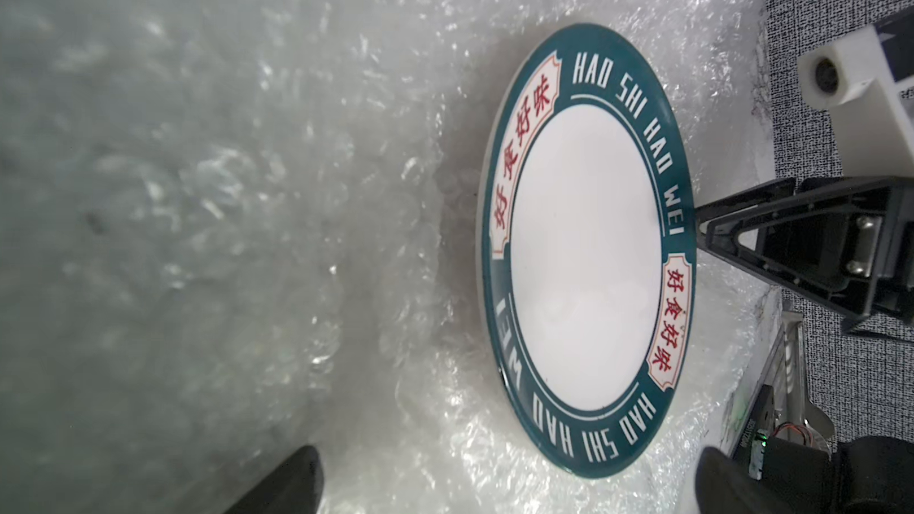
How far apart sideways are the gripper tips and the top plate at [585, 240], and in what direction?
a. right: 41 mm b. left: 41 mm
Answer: a
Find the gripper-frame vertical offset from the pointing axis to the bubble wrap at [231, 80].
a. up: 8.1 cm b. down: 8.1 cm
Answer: a
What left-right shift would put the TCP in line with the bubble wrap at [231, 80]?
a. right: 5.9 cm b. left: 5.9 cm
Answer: b
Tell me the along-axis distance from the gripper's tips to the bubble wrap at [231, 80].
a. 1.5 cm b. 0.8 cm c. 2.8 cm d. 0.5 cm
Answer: c
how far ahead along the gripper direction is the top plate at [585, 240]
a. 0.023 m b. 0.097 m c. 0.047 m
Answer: b
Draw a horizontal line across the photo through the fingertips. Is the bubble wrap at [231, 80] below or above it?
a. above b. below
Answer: a
